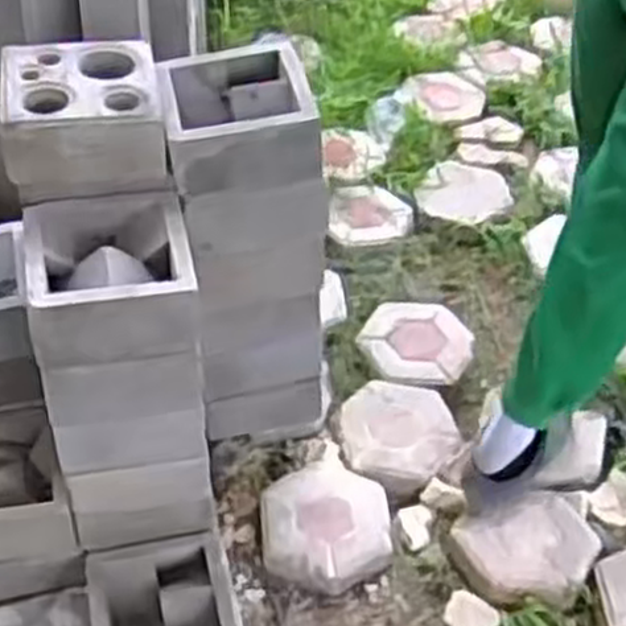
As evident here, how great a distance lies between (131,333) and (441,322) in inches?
31.61

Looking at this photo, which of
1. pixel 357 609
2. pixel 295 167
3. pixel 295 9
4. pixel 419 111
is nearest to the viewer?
pixel 295 167

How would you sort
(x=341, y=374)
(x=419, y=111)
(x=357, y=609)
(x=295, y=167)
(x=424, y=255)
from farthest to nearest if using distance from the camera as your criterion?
(x=419, y=111) > (x=424, y=255) > (x=341, y=374) > (x=357, y=609) > (x=295, y=167)

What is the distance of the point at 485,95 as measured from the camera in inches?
95.25

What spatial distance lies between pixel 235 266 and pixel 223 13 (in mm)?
1215

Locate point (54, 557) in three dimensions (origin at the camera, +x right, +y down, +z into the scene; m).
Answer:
(-0.389, 0.370, 1.518)

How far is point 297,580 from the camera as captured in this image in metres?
1.553

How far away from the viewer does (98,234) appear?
132.8 cm

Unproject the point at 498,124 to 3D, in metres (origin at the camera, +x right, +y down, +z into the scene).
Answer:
(0.402, -0.411, 2.311)

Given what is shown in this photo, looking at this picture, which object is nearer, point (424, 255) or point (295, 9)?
point (424, 255)

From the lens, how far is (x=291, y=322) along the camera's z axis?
5.079ft

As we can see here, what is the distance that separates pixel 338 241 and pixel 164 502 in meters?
0.750

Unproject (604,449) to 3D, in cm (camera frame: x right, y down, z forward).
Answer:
(46.9, 22.2, 171.6)

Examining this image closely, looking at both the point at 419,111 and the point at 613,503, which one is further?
the point at 419,111

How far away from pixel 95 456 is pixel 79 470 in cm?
3.4

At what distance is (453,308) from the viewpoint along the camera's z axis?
1.985 m

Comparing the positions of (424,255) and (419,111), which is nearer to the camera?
(424,255)

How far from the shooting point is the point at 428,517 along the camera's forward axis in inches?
64.54

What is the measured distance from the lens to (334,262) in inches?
77.68

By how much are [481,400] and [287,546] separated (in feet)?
1.494

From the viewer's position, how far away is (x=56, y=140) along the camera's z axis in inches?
49.69

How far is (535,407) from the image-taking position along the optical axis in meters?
1.466

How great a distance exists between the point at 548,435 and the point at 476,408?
6.07 inches
